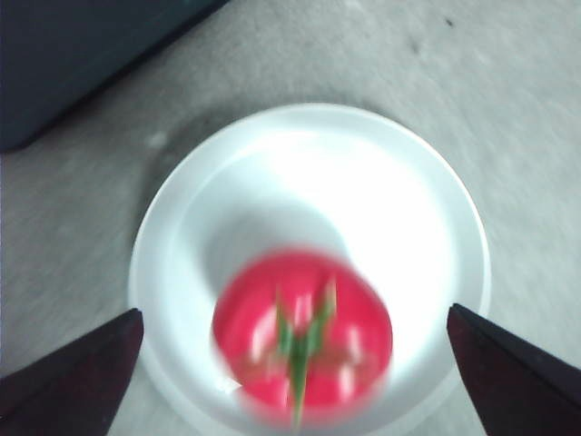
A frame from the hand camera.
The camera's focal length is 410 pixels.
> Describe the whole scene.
A red tomato with a green top sits in a round white dish on a grey surface. Two dark gripper fingers reach in from the lower left and lower right. Part of a dark object shows in the upper left corner.
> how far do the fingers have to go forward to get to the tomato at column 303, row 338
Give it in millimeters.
32mm
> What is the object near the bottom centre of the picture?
It is a shiny red tomato, or a model of one, with a green stem.
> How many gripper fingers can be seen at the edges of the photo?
Two gripper fingers.
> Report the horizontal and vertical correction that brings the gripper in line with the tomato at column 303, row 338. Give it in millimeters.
right by 2mm, down by 31mm
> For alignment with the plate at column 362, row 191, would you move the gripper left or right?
right
